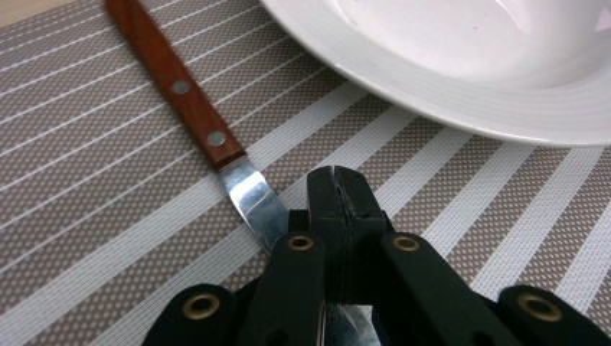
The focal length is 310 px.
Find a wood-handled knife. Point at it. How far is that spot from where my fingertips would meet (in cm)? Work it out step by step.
Where the fingertips would meet: pixel (332, 194), depth ≈ 11.4 cm
Wood-handled knife: pixel (261, 209), depth ≈ 11.0 cm
Ahead = object depth - fingertip depth = 11.0 - 11.4 = -0.4 cm
Right of the fingertips ≈ -2.5 cm
Down from the fingertips ≈ 0.5 cm
Total distance = sqrt(ahead^2 + right^2 + down^2) = sqrt((-0.4)^2 + (-2.5)^2 + 0.5^2) = 2.6 cm
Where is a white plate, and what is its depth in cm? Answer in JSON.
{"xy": [494, 65], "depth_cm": 15.1}
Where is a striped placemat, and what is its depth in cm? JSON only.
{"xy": [124, 231], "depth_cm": 10.3}
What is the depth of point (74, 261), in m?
0.10
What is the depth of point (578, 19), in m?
0.16
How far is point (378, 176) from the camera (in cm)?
12.3
